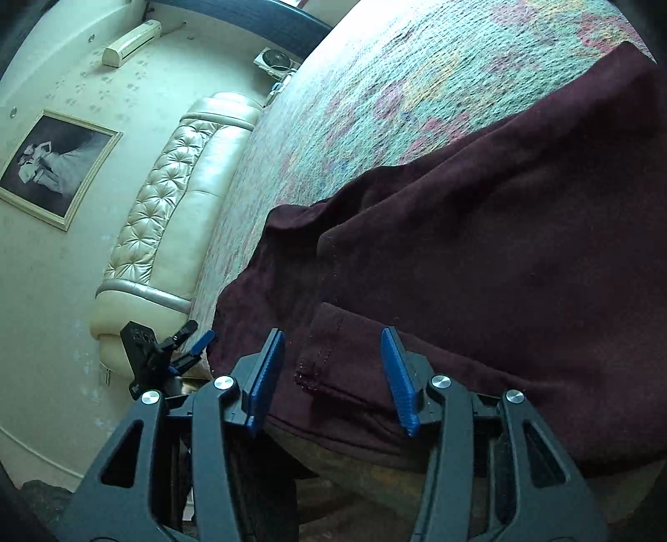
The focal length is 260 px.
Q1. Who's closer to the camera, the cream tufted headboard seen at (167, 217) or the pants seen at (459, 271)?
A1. The pants.

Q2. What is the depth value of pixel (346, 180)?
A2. 0.233 m.

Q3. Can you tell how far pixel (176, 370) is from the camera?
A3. 0.270 m.

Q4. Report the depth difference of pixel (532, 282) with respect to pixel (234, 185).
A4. -1.071 m.

